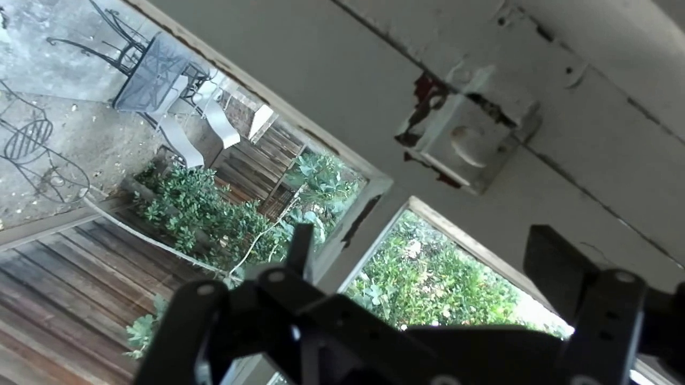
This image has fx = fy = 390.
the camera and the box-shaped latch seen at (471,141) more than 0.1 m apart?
yes
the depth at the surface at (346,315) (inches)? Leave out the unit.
3.5
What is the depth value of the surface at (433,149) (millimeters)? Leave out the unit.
165
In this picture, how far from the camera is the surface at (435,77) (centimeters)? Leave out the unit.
17.2
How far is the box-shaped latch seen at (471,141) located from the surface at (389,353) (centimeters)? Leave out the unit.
11.3
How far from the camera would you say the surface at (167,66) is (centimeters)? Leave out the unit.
342.6
